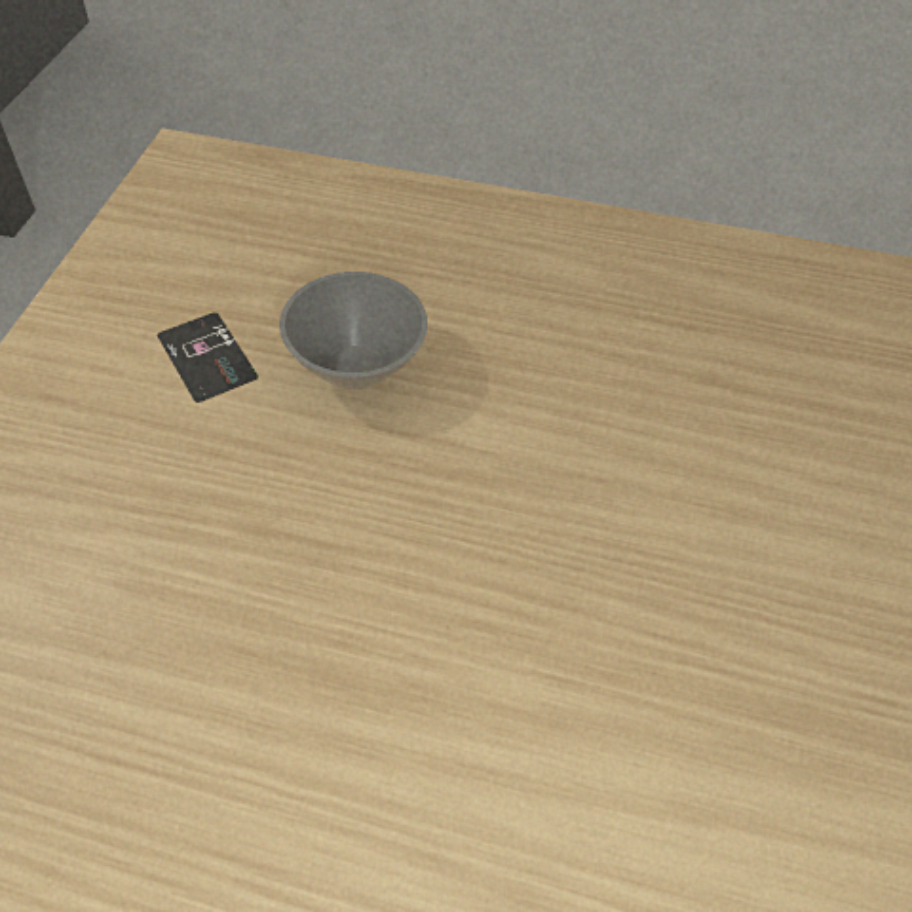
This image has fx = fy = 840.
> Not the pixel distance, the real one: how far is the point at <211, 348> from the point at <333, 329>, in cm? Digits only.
10.1
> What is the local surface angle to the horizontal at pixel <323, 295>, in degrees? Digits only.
63
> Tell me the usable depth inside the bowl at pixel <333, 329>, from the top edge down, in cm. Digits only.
4.8
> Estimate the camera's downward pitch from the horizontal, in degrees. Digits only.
53
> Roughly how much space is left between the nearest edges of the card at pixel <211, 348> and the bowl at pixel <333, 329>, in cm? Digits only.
4.4
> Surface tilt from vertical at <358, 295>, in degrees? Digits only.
30
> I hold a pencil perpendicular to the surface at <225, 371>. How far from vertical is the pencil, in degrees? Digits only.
0
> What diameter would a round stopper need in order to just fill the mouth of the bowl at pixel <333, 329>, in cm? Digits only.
10.2
